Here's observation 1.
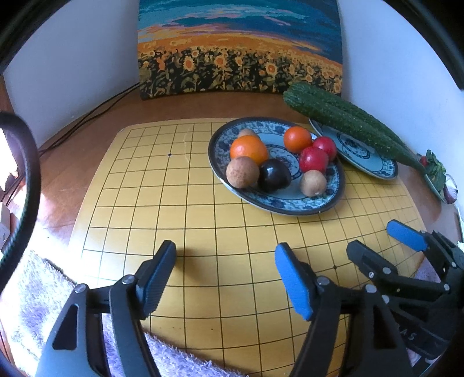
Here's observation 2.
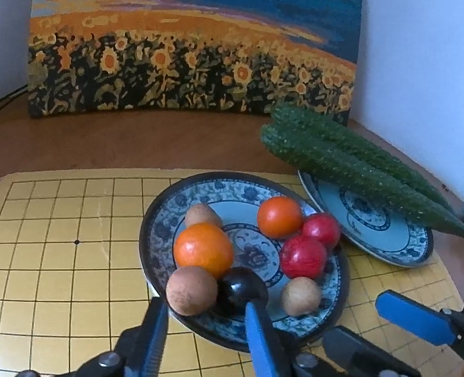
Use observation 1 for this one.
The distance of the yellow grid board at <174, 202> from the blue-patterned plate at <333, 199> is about 14.3 centimeters.
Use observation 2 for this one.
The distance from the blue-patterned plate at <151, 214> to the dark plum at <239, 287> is 7.9 centimeters.
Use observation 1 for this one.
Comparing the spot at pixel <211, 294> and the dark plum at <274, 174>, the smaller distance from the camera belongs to the spot at pixel <211, 294>.
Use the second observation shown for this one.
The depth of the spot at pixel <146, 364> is 6.7 centimeters.
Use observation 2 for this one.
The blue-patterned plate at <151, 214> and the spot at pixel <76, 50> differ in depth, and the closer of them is the blue-patterned plate at <151, 214>.
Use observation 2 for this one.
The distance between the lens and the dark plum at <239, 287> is 13.8 centimeters.
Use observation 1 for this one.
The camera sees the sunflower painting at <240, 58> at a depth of 27.8 centimeters.
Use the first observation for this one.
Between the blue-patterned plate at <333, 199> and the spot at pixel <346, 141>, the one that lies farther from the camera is the spot at pixel <346, 141>.
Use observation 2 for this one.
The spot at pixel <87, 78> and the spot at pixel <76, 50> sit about 3.9 centimeters from each other.
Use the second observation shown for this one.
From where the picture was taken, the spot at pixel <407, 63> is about 42.0 centimeters away.
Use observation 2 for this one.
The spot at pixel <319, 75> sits 41.0 centimeters from the camera.
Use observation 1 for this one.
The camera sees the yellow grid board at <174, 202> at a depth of 14.9 centimeters.
